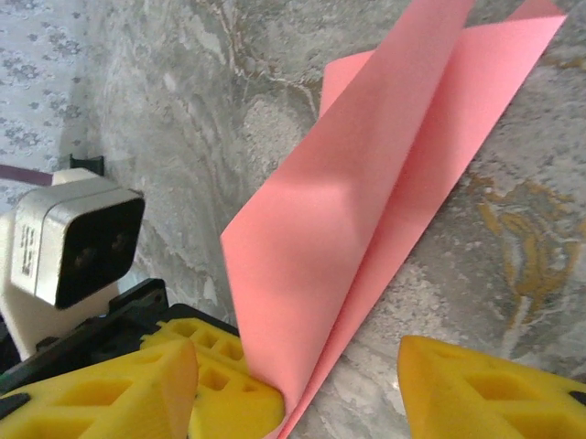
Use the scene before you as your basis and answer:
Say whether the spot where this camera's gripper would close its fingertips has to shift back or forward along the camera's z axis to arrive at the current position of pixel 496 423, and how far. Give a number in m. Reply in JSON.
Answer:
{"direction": "back", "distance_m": 0.039}

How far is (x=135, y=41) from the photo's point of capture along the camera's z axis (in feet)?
1.242

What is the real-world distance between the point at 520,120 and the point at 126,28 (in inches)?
17.66

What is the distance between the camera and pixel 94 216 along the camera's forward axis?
0.424ft

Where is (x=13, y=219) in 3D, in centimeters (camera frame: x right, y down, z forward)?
(-9.9, 0.0, 12.5)

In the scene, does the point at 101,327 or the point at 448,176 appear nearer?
the point at 448,176

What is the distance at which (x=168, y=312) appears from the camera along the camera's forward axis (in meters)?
0.172

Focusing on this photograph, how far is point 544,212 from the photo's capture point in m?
0.089

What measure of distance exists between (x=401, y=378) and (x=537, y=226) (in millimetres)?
52

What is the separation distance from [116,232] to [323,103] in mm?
99

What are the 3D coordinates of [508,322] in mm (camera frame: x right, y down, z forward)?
(58, 28, 96)

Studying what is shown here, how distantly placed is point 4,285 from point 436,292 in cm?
15.4

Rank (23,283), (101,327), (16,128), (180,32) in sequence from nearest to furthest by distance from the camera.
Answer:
1. (23,283)
2. (101,327)
3. (180,32)
4. (16,128)

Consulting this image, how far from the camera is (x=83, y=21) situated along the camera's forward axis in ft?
2.160

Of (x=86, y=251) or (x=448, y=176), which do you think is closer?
(x=448, y=176)

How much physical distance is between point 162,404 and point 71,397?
0.017 metres

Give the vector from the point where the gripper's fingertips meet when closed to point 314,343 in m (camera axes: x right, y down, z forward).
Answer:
(0.006, 0.008, 0.032)

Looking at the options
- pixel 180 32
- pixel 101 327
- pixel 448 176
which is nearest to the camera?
pixel 448 176

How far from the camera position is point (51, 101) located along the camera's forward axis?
2.110 ft

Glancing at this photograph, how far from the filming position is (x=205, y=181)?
247 millimetres

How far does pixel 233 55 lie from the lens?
212 millimetres

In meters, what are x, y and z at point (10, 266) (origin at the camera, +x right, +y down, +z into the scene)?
(-0.104, 0.017, 0.130)

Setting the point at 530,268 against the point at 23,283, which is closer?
the point at 530,268

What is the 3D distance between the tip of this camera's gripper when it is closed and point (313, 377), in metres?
0.055

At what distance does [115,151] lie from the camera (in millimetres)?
468

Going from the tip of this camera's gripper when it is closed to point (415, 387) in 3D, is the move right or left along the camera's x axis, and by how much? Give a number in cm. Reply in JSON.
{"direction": "right", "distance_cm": 2.7}

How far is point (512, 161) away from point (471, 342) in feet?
0.174
